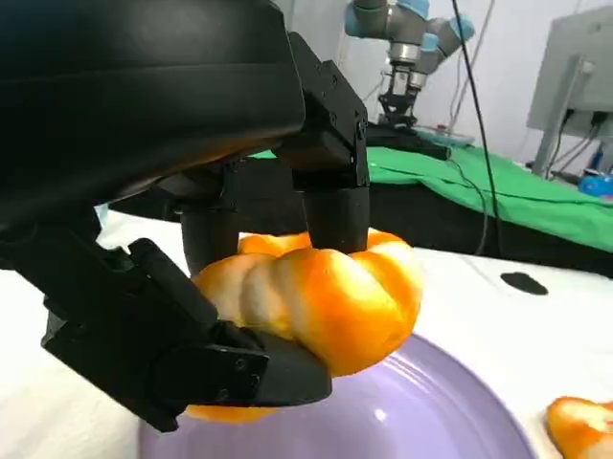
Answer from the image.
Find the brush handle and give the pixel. brush handle not visible
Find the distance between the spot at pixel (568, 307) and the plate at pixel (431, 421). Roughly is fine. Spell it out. thirty-one centimetres
